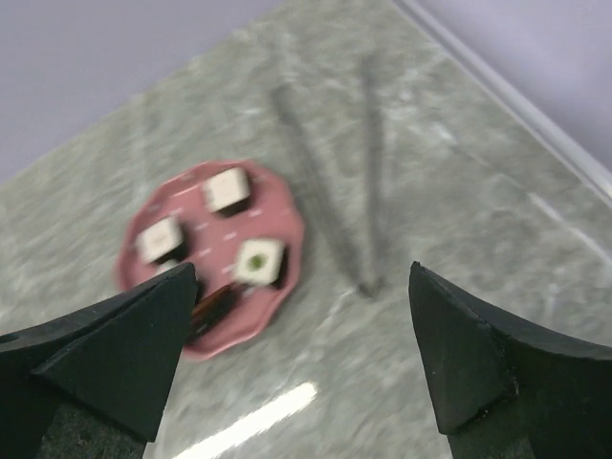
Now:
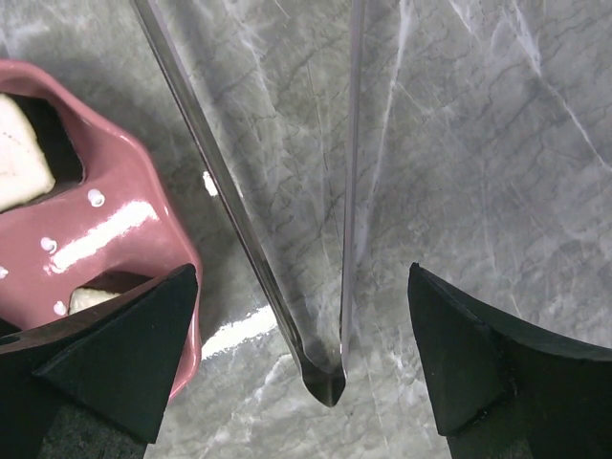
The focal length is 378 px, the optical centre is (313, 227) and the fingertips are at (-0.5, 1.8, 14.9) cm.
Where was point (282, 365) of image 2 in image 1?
[343, 300]
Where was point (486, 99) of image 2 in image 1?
[431, 156]
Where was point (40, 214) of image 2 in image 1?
[232, 221]
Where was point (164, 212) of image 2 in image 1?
[288, 211]
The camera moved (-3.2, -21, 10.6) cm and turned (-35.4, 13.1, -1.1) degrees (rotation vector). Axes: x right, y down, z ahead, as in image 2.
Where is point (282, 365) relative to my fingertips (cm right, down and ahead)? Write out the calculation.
In image 1: (343, 300)
Lens distortion: small
With the camera's turn undone = (343, 300) rotated by (35.4, -13.1, 1.1) degrees = (253, 53)
Shift in y = 53 - 365 = -312 px
Pixels from centre = 53 - 227 = -174 px
Depth = (focal length · move down - pixels from centre · move ahead) / shift = (378 · (-21) - (-174) · 10.6) / (-312) = (-7938 - (-1844.4)) / (-312) = -6093.6 / (-312) = 19.5 cm
Right of the camera = (x - centre x) · depth / focal length = (282 - 313) · 19.5 / 378 = -1.6 cm
Down from the camera = (y - centre y) · depth / focal length = (365 - 227) · 19.5 / 378 = 7.1 cm
Offset = (right, down, depth) - fingertips = (-1.6, 7.1, 19.5) - (-0.5, 1.8, 14.9) = (-1.1, 5.3, 4.6) cm
If I closed now, would that point be between the fingertips? no
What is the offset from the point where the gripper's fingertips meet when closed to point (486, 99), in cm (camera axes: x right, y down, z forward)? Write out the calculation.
In image 1: (431, 156)
Lens distortion: small
With the camera's turn undone = (431, 156) rotated by (35.4, -13.1, 1.1) degrees = (370, -148)
Shift in y = -148 - 99 = -247 px
Pixels from centre = -148 - 227 = -375 px
Depth = (focal length · move down - pixels from centre · move ahead) / shift = (378 · (-21) - (-375) · 10.6) / (-247) = (-7938 - (-3975)) / (-247) = -3963 / (-247) = 16.0 cm
Right of the camera = (x - centre x) · depth / focal length = (486 - 313) · 16.0 / 378 = 7.3 cm
Down from the camera = (y - centre y) · depth / focal length = (99 - 227) · 16.0 / 378 = -5.4 cm
Offset = (right, down, depth) - fingertips = (7.3, -5.4, 16.0) - (-0.5, 1.8, 14.9) = (7.8, -7.2, 1.1) cm
If I closed now, would that point be between the fingertips? no
